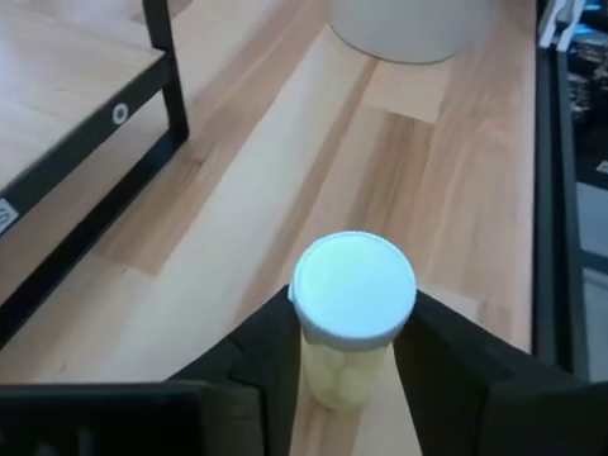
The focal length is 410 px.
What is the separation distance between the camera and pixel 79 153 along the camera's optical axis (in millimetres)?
136

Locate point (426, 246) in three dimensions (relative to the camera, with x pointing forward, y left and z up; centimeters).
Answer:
(17.3, -5.2, -0.8)

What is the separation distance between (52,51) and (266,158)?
9.4cm

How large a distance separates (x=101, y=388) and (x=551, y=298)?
0.564 ft

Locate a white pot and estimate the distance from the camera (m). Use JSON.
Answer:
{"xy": [390, 31], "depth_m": 0.240}

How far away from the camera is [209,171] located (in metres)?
0.187

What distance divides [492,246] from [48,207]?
0.613ft

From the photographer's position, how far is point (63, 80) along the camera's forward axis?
146mm

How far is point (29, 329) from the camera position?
13.8 cm

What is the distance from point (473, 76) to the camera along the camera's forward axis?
252 millimetres

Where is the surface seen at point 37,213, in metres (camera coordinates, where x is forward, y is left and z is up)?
(0.166, 0.108, 0.006)

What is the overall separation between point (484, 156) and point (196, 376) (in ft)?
0.635

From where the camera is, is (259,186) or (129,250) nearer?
(129,250)

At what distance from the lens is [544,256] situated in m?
0.174

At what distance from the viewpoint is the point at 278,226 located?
0.172 metres

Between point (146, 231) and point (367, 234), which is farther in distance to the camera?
point (146, 231)

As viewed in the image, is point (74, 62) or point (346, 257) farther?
point (74, 62)

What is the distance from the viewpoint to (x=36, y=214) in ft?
0.543

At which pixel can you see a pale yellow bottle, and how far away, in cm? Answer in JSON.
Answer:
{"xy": [350, 304], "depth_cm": 8.5}
